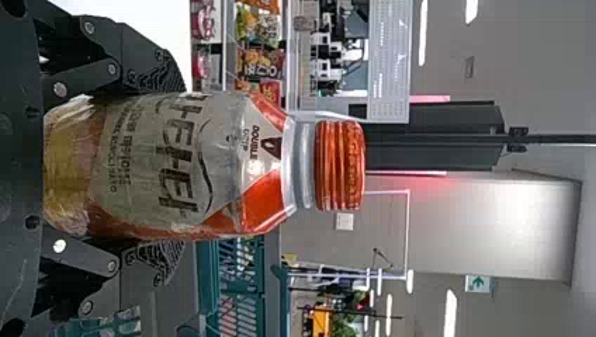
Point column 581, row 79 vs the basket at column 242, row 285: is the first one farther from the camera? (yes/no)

Yes

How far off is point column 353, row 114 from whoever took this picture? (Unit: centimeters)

Its depth is about 154.2 cm.

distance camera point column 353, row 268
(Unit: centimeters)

That's 228.5 cm.

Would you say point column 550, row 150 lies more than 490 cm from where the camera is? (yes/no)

No

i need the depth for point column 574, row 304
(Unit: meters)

The depth is 2.034 m.

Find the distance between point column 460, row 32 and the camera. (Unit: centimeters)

It's 414.4 cm away.

